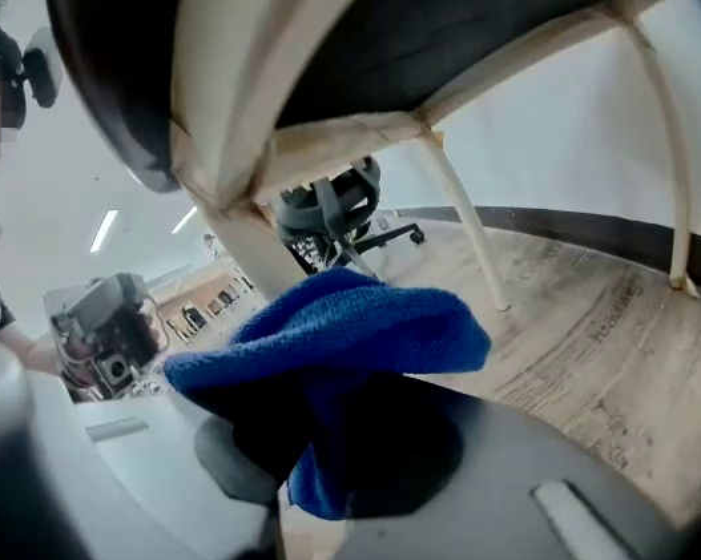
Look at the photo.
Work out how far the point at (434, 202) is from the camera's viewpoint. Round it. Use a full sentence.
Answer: From the viewpoint of this photo, the point at (434, 202) is 93cm away.
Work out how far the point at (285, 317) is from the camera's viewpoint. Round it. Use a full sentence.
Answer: From the viewpoint of this photo, the point at (285, 317) is 9cm away.
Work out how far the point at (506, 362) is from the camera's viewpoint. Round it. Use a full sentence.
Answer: From the viewpoint of this photo, the point at (506, 362) is 27cm away.
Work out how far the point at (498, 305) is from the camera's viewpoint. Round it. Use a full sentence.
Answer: From the viewpoint of this photo, the point at (498, 305) is 36cm away.
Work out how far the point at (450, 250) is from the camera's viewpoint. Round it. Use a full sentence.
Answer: From the viewpoint of this photo, the point at (450, 250) is 69cm away.
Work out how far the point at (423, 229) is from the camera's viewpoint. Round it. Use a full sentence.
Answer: From the viewpoint of this photo, the point at (423, 229) is 105cm away.
